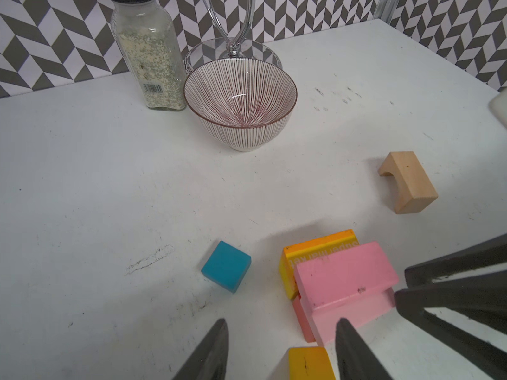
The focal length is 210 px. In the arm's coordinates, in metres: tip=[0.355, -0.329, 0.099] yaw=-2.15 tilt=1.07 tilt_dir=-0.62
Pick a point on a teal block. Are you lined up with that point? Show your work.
Teal block: pixel (226, 267)
Going straight down, the gripper lands at: (270, 345)
Error right in the image ≈ -0.037 m
Error up in the image ≈ 0.050 m
Image right, in the arm's axes = (cos(yaw), sin(yaw)) = (cos(-2.15), sin(-2.15)) = (-0.547, -0.837)
Image up, in the arm's axes = (-sin(yaw), cos(yaw)) = (0.837, -0.547)
Move = error right × image right + error up × image up = -0.037 × (-0.547, -0.837) + 0.050 × (0.837, -0.547) = (0.062, 0.004) m
New position = tip + move = (0.355, -0.329) + (0.062, 0.004) = (0.417, -0.325) m
Distance to move = √(0.062² + 0.004²) = 0.062 m
Lined up (within 0.02 m)? 0.062 ≥ 0.02, so no
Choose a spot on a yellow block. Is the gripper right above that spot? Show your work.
Yellow block: pixel (308, 359)
Going straight down, the gripper lands at: (270, 345)
Error right in the image ≈ 0.027 m
Error up in the image ≈ -0.009 m
Image right, in the arm's axes = (cos(yaw), sin(yaw)) = (cos(-2.15), sin(-2.15)) = (-0.547, -0.837)
Image up, in the arm's axes = (-sin(yaw), cos(yaw)) = (0.837, -0.547)
Move = error right × image right + error up × image up = 0.027 × (-0.547, -0.837) + (-0.009) × (0.837, -0.547) = (-0.022, -0.018) m
New position = tip + move = (0.355, -0.329) + (-0.022, -0.018) = (0.333, -0.347) m
Distance to move = √((-0.022)² + (-0.018)²) = 0.028 m
Lined up (within 0.02 m)? 0.028 ≥ 0.02, so no
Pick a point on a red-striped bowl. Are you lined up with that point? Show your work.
Red-striped bowl: pixel (240, 94)
Going straight down, the gripper lands at: (270, 345)
Error right in the image ≈ -0.042 m
Error up in the image ≈ 0.252 m
Image right, in the arm's axes = (cos(yaw), sin(yaw)) = (cos(-2.15), sin(-2.15)) = (-0.547, -0.837)
Image up, in the arm's axes = (-sin(yaw), cos(yaw)) = (0.837, -0.547)
Move = error right × image right + error up × image up = -0.042 × (-0.547, -0.837) + 0.252 × (0.837, -0.547) = (0.234, -0.103) m
New position = tip + move = (0.355, -0.329) + (0.234, -0.103) = (0.589, -0.432) m
Distance to move = √(0.234² + (-0.103)²) = 0.256 m
Lined up (within 0.02 m)? 0.256 ≥ 0.02, so no
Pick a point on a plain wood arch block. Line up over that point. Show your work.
Plain wood arch block: pixel (401, 165)
Going straight down, the gripper lands at: (270, 345)
Error right in the image ≈ 0.137 m
Error up in the image ≈ 0.154 m
Image right, in the arm's axes = (cos(yaw), sin(yaw)) = (cos(-2.15), sin(-2.15)) = (-0.547, -0.837)
Image up, in the arm's axes = (-sin(yaw), cos(yaw)) = (0.837, -0.547)
Move = error right × image right + error up × image up = 0.137 × (-0.547, -0.837) + 0.154 × (0.837, -0.547) = (0.054, -0.199) m
New position = tip + move = (0.355, -0.329) + (0.054, -0.199) = (0.409, -0.528) m
Distance to move = √(0.054² + (-0.199)²) = 0.206 m
Already lined up (within 0.02 m)? 0.206 ≥ 0.02, so no
